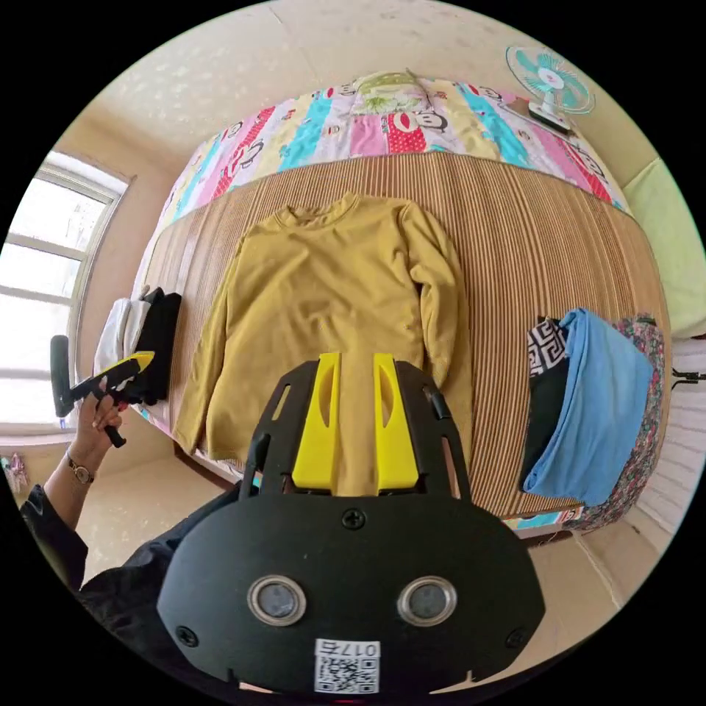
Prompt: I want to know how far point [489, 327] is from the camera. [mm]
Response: 304 mm

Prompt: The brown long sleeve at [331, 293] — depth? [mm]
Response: 374 mm

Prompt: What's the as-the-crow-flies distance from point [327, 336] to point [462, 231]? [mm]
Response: 337 mm

